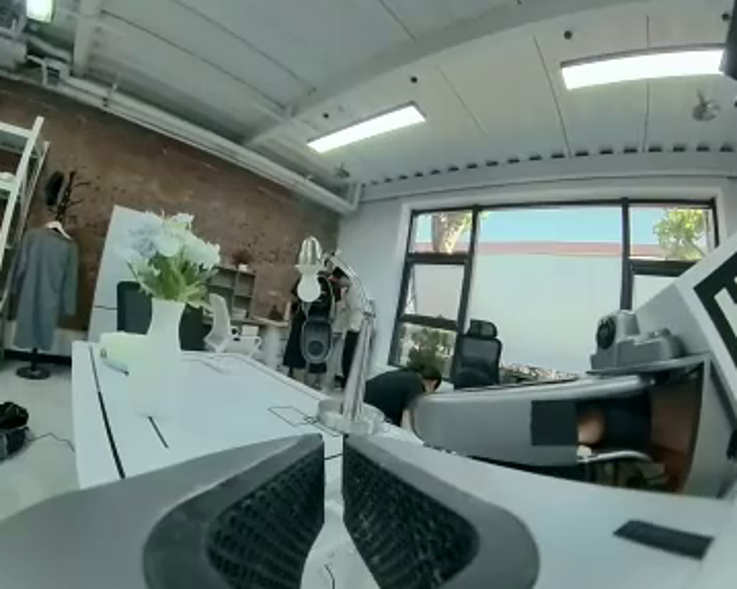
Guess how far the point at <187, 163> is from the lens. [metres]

2.88 m

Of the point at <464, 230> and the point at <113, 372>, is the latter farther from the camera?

No

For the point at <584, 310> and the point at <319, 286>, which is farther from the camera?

The point at <584, 310>

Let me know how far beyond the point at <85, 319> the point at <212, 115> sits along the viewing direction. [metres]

0.63 m

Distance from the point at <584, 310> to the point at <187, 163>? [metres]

4.44 m

